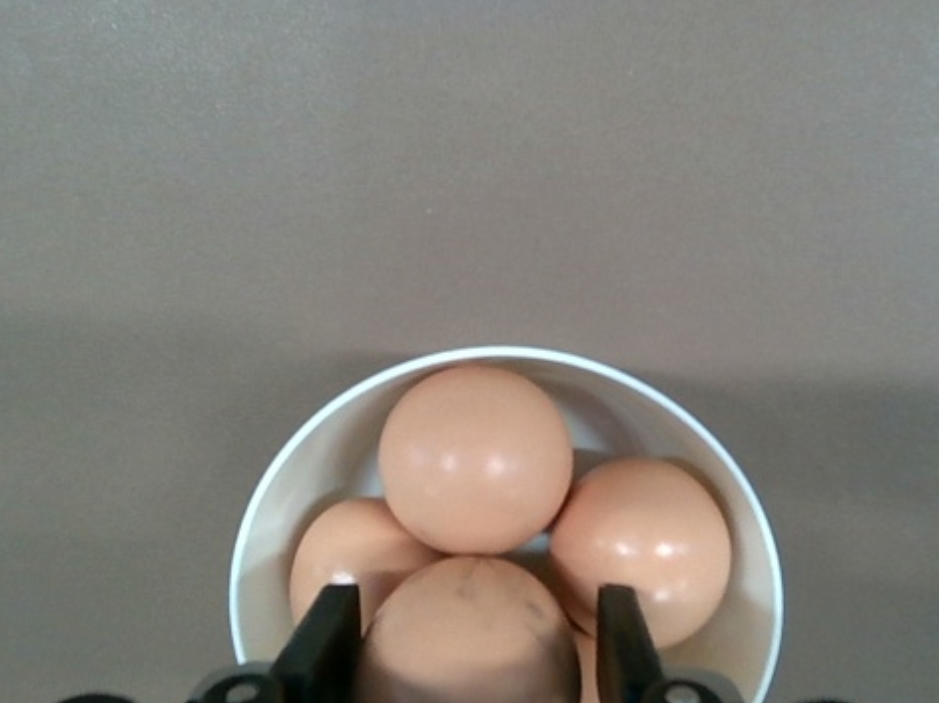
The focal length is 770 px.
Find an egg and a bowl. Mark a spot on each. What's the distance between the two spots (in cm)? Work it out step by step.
Egg: pixel (475, 443), depth ~ 15.0 cm
Bowl: pixel (617, 415), depth ~ 19.2 cm
Difference in the image plane ~ 3.2 cm
Depth difference = 19.2 - 15.0 = 4.2 cm
Straight-line distance = sqrt(difference in the image plane**2 + depth difference**2) = sqrt(3.2**2 + 4.2**2) = 5.3 cm
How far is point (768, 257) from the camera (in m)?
0.195
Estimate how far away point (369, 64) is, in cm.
18.9
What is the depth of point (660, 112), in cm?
19.0
